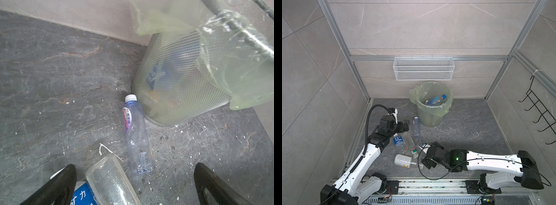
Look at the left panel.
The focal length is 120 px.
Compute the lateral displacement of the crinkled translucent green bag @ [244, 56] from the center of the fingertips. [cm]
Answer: Compared with the fingertips, the crinkled translucent green bag @ [244, 56] sits off to the side by 12.2 cm right.
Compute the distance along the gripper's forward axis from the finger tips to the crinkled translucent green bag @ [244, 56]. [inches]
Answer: The axial distance from the jaws to the crinkled translucent green bag @ [244, 56] is 3.1 in.
